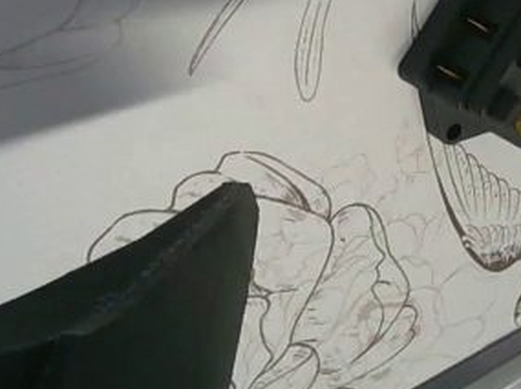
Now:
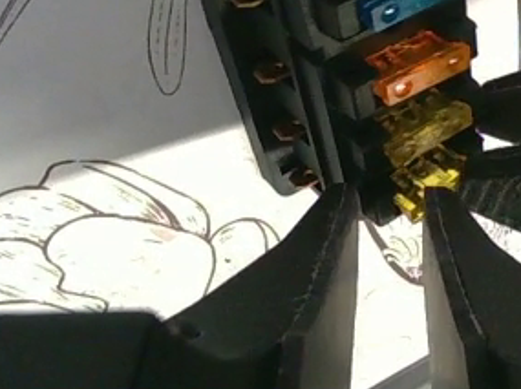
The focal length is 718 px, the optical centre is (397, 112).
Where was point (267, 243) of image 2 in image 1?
[372, 226]
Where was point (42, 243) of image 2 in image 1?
hidden
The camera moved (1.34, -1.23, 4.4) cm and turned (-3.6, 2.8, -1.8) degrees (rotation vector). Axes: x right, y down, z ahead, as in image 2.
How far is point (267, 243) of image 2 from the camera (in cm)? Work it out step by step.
In image 1: (372, 226)
Lens distortion: small
Without the rotation = (372, 226) rotated by (3.6, -2.8, 1.8) degrees = (334, 179)
Disparity in x = 334 − 267 = 67 px
Pixels from centre = 334 − 397 = -63 px
Depth = (focal length × move right − pixels from centre × move ahead) / disparity = (718 × 1.34 − (-63) × 4.4) / 67 = (962.12 − (-277.2)) / 67 = 1239.32 / 67 = 18.5 cm
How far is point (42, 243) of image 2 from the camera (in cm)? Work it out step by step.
In image 1: hidden, so can't triangulate
Estimated depth ≈ 14.5 cm
